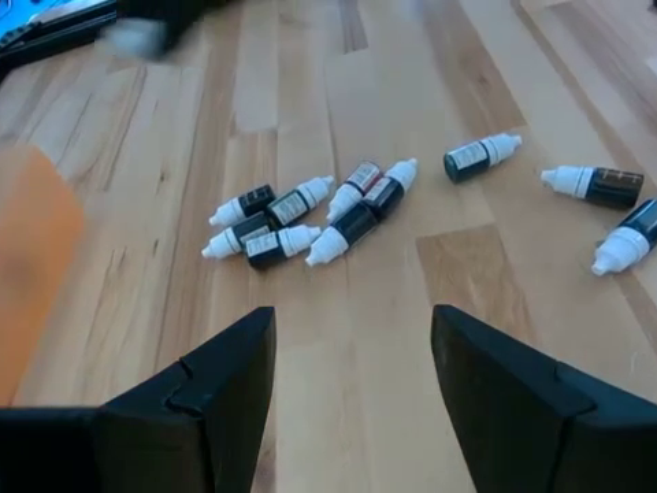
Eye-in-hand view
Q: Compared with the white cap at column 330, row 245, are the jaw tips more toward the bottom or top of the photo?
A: Bottom.
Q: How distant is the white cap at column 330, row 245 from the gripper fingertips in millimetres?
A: 155 mm.
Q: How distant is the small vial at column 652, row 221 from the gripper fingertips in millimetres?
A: 189 mm.
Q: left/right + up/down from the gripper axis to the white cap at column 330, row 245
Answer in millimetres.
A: Left: 2 mm; down: 31 mm.
